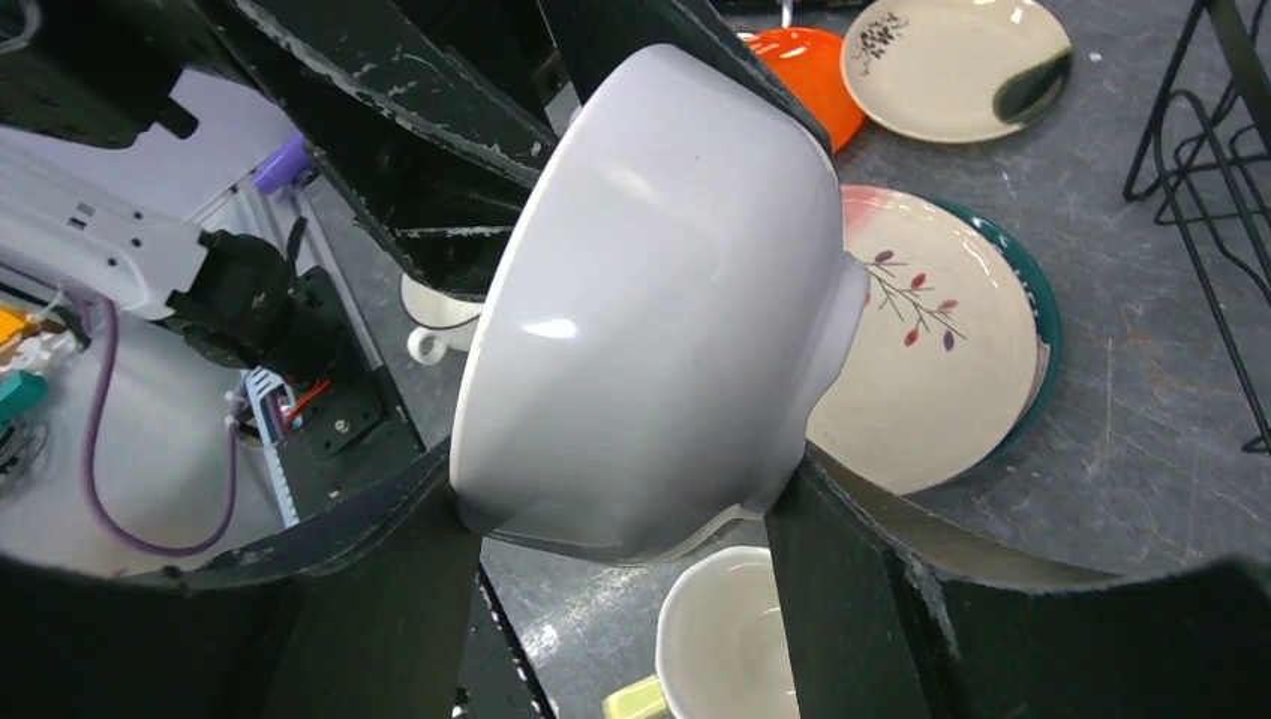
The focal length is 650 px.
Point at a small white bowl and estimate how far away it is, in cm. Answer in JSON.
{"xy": [676, 298], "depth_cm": 9.7}
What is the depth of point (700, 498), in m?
0.108
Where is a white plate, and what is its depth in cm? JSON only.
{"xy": [955, 63], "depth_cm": 46.9}
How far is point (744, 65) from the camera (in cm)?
14.2
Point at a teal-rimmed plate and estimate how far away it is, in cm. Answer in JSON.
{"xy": [998, 238], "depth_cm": 39.1}
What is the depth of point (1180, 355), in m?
0.355
